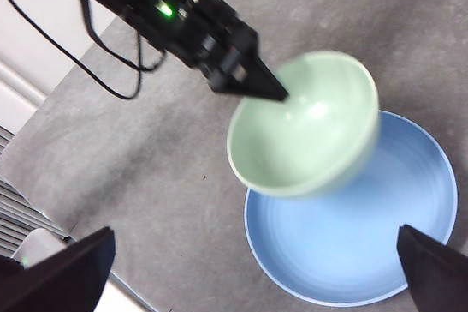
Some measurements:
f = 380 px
| the blue plate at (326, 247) lateral displacement relative to the gripper (centimetres; use signs: + is right) | 6.6 |
| jaw tip to the green bowl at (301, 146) distance (centimetres) | 25.8 |
| required vertical gripper shift to the blue plate, wrist frame (centimetres; positive means up) | -14.8 |
